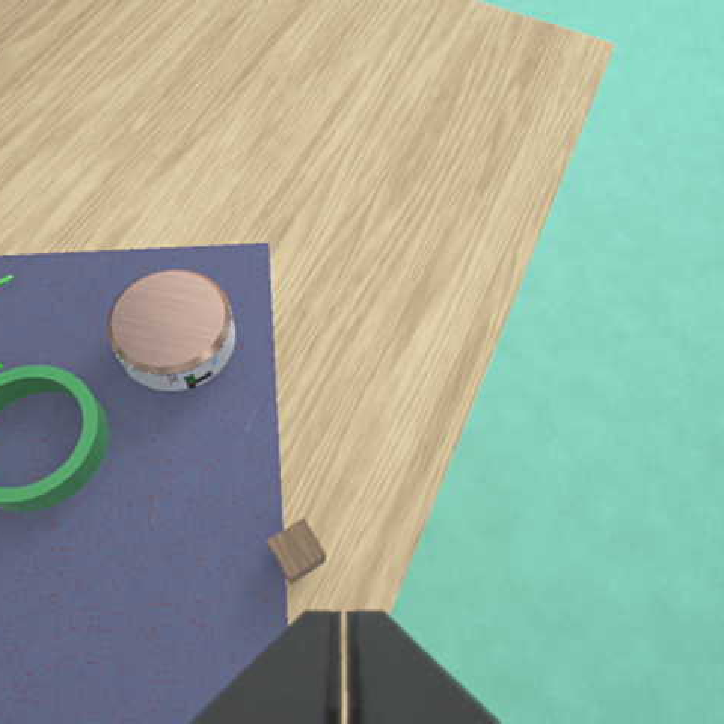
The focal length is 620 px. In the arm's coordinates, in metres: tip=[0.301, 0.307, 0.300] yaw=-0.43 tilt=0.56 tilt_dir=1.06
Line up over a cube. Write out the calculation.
Cube: at (297, 551)
Going straight down, the gripper lands at: (323, 666)
Error right in the picture ~ -0.016 m
Error up in the picture ~ 0.061 m
Picture right, in the arm's axes = (cos(yaw), sin(yaw)) = (cos(-0.43), sin(-0.43)) = (0.909, -0.417)
Picture up, in the arm's axes = (-sin(yaw), cos(yaw)) = (0.417, 0.909)
Move = error right * picture right + error up * picture up = -0.016 * (0.909, -0.417) + 0.061 * (0.417, 0.909) = (0.011, 0.062) m
New position = tip + move = (0.301, 0.307) + (0.011, 0.062) = (0.312, 0.369) m
Distance to move = sqrt(0.011**2 + 0.062**2) = 0.063 m
Lined up before the move (within 0.02 m)? 0.063 >= 0.02, so no
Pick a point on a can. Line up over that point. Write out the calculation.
Can: at (172, 329)
Going straight down, the gripper lands at: (323, 666)
Error right in the picture ~ -0.104 m
Error up in the picture ~ 0.206 m
Picture right, in the arm's axes = (cos(yaw), sin(yaw)) = (cos(-0.43), sin(-0.43)) = (0.909, -0.417)
Picture up, in the arm's axes = (-sin(yaw), cos(yaw)) = (0.417, 0.909)
Move = error right * picture right + error up * picture up = -0.104 * (0.909, -0.417) + 0.206 * (0.417, 0.909) = (-0.009, 0.231) m
New position = tip + move = (0.301, 0.307) + (-0.009, 0.231) = (0.292, 0.538) m
Distance to move = sqrt((-0.009)**2 + 0.231**2) = 0.231 m
Lined up before the move (within 0.02 m)? 0.231 >= 0.02, so no
